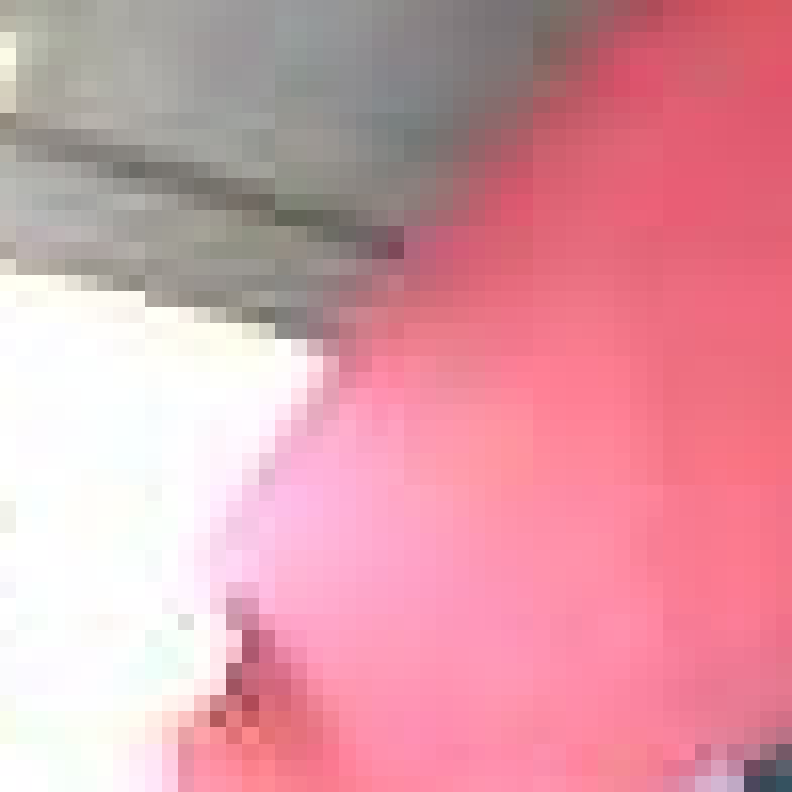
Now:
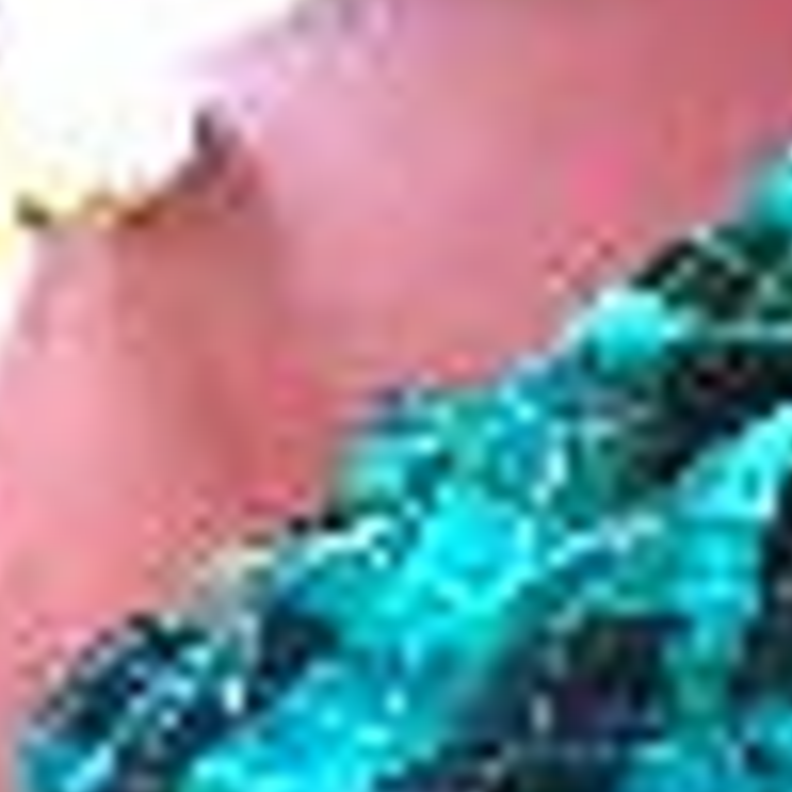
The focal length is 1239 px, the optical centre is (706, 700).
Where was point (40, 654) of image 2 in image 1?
out of view
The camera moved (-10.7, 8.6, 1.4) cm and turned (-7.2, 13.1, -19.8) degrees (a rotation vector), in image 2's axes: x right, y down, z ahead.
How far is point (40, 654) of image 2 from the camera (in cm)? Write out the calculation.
Same point in image 1: out of view, so can't triangulate
Depth by eye ≈ 52.2 cm
